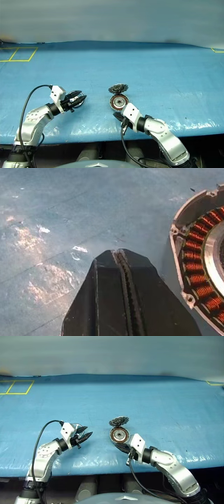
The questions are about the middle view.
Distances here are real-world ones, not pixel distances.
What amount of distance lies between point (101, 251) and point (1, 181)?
92 millimetres

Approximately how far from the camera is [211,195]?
6.13 inches

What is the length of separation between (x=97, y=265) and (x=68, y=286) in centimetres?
7.8

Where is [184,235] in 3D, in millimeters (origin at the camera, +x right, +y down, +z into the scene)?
(36, -8, 147)

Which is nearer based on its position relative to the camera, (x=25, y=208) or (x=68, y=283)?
(x=68, y=283)

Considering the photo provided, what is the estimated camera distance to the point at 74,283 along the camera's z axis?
0.518 ft

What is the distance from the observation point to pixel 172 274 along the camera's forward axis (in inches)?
5.32

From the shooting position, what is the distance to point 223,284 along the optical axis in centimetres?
13.1

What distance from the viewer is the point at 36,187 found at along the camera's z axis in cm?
19.4

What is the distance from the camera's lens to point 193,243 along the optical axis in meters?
0.143

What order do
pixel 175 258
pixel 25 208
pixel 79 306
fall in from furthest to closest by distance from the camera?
pixel 25 208, pixel 175 258, pixel 79 306

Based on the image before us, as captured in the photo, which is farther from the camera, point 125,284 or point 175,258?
point 175,258

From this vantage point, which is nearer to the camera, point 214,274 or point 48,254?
point 214,274

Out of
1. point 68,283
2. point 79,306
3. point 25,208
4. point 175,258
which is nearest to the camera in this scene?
point 79,306

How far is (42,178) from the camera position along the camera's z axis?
0.199 meters

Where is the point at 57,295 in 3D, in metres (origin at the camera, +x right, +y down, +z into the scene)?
(-0.029, 0.023, 0.154)

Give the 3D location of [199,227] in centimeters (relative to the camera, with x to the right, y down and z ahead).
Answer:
(4.4, -1.3, 14.9)

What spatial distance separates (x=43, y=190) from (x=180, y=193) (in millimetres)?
93

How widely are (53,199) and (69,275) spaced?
59 millimetres

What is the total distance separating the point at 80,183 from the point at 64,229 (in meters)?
0.041

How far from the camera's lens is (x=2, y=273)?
158 mm

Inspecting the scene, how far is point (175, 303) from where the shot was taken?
0.071 metres
